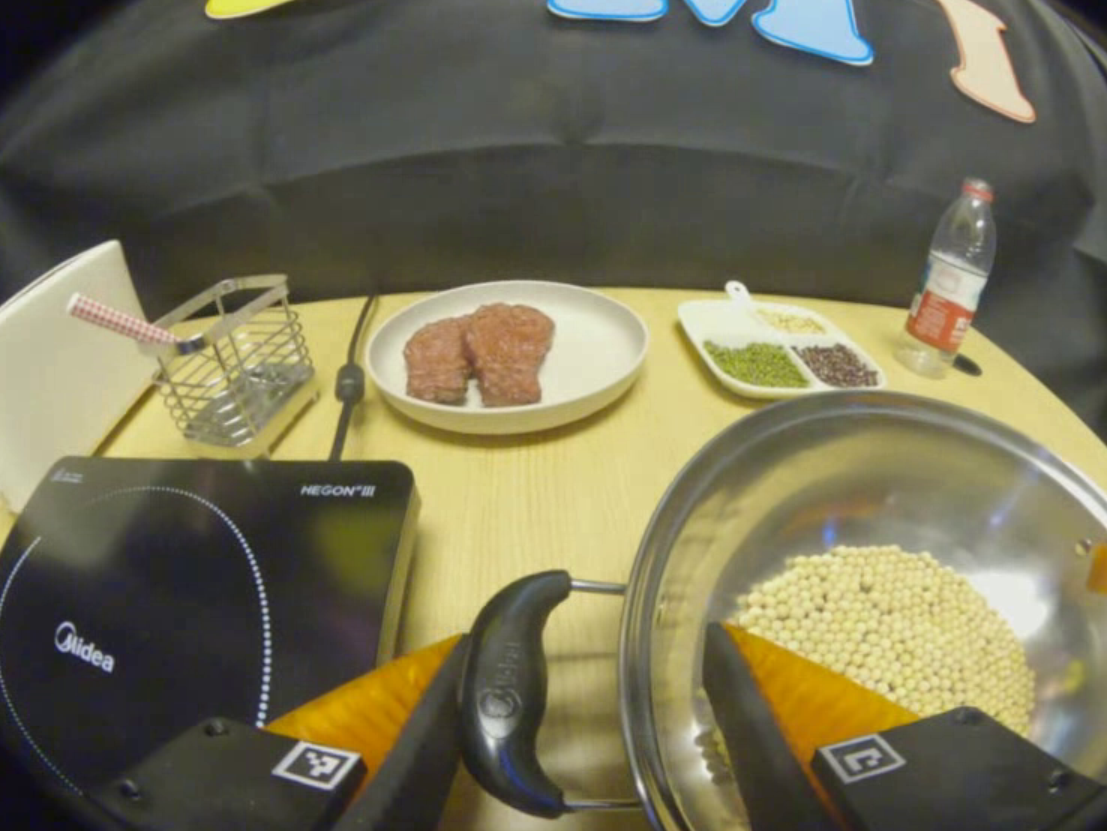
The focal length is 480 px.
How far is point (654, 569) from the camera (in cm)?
13.6
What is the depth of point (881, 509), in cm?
21.6
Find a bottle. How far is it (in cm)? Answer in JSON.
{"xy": [959, 266], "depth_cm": 31.3}
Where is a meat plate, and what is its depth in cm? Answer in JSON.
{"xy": [599, 348], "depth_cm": 38.6}
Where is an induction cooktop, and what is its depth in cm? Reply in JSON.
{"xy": [198, 581], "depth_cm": 13.8}
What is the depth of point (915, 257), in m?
0.48
